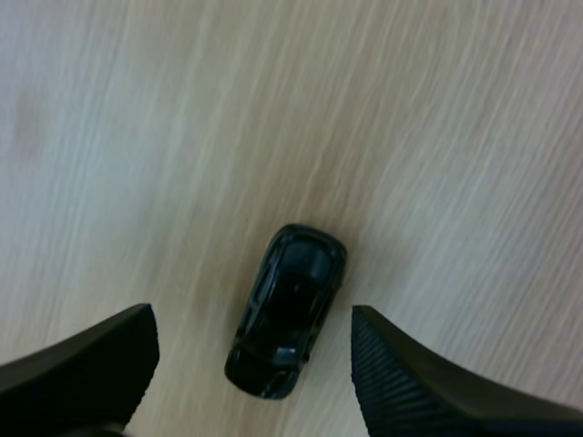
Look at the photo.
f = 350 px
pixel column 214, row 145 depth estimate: 12.9 cm
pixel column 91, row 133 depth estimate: 13.1 cm
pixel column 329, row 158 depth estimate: 12.7 cm
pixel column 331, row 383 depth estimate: 14.4 cm
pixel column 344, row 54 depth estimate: 12.0 cm
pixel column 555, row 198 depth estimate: 12.5 cm
